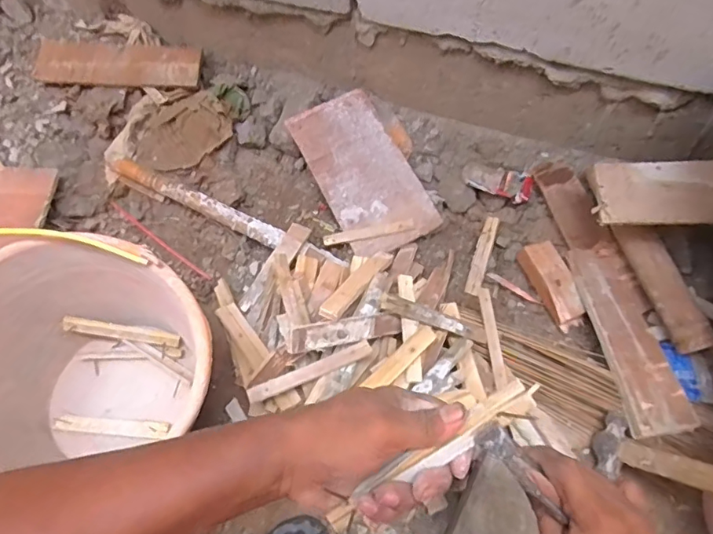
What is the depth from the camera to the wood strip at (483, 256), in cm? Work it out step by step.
Edge pixels: (493, 216), (470, 295)
Physical span across the view ≈ 14.1 cm
Apparent span = √((493 - 470)² + (295 - 216)²) = 82 px
Focal length ≈ 520 px
Distance = focal length × physical span / apparent span = 520 × 14.1 / 82 = 89.4 cm
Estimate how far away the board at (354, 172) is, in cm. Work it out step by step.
Edge pixels: (323, 102), (402, 246)
Physical span across the view ≈ 29.4 cm
Apparent span = √((402 - 323)² + (246 - 102)²) = 164 px
Distance = focal length × physical span / apparent span = 520 × 29.4 / 164 = 93.2 cm
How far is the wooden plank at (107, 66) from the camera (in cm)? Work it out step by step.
Edge pixels: (35, 60), (200, 70)
Physical span across the view ≈ 32.5 cm
Apparent span = √((200 - 35)² + (70 - 60)²) = 165 px
Distance = focal length × physical span / apparent span = 520 × 32.5 / 165 = 102.4 cm
